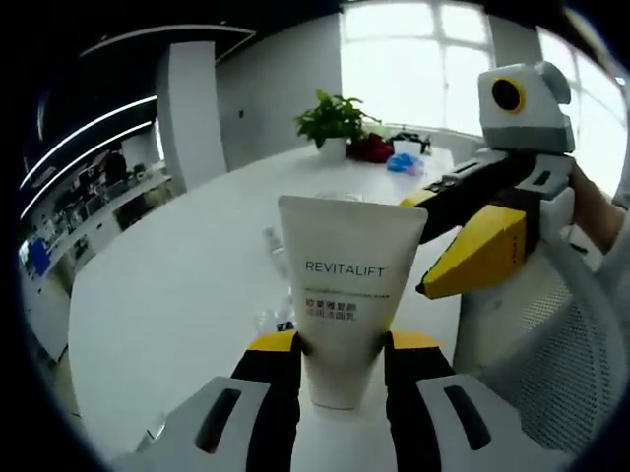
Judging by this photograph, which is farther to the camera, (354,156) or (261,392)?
(354,156)

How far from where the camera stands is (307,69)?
1762mm

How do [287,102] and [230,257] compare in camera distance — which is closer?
[230,257]

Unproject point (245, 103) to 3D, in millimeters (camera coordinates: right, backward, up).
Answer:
(-1245, -2232, 1927)

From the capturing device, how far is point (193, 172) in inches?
80.79

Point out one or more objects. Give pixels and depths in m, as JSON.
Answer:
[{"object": "table", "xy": [167, 295], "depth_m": 0.288}, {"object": "potted plant", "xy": [333, 123], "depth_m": 0.792}, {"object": "white REVITALIFT tube", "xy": [343, 285], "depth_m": 0.078}]

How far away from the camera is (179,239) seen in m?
0.456

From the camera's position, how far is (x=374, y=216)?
67mm

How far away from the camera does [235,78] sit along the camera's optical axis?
2.036 meters

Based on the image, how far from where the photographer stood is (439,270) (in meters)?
0.070

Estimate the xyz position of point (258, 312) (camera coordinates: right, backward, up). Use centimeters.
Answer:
(-10.8, -26.8, -9.8)

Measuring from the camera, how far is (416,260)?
33.9 cm

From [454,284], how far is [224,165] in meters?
3.092

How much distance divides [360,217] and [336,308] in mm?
39

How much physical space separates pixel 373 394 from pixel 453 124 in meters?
2.234

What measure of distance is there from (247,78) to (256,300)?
10.142 feet

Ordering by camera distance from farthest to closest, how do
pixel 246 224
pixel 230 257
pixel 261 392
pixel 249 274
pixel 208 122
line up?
pixel 208 122, pixel 246 224, pixel 230 257, pixel 249 274, pixel 261 392

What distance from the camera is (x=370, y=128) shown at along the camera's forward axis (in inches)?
40.21
